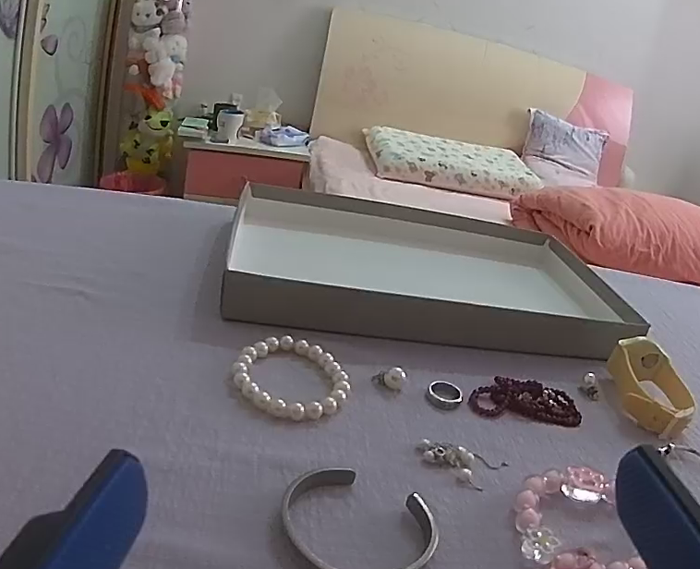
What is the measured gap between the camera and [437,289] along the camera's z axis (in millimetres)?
475

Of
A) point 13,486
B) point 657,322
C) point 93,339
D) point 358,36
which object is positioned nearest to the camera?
point 13,486

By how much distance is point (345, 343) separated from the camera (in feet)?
1.214

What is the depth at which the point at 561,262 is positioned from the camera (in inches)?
21.94

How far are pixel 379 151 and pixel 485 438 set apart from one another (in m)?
1.817

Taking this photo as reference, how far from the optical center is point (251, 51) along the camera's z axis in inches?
85.86

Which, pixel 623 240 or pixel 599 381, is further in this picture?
pixel 623 240

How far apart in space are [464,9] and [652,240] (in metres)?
1.418

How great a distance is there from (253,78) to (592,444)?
7.251 ft

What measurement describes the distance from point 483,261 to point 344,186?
1279 mm

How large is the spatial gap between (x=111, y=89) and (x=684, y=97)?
277.1 cm

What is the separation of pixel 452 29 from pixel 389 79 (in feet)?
1.239

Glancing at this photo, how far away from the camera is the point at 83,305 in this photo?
34.6cm

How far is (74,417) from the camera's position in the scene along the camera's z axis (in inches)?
9.95

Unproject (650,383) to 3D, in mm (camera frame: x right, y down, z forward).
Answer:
(236, 78, 397)

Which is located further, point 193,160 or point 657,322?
point 193,160

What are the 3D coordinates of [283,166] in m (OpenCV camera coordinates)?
(-0.246, -0.435, 2.064)

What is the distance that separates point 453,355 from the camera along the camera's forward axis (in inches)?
15.06

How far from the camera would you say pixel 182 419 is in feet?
0.889

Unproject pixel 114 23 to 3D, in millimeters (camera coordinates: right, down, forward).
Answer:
(-959, -1047, 1971)

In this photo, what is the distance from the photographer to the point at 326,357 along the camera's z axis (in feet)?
1.108

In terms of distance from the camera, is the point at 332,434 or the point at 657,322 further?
the point at 657,322

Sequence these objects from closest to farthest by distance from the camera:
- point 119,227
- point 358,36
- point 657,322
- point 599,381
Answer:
point 599,381 → point 119,227 → point 657,322 → point 358,36
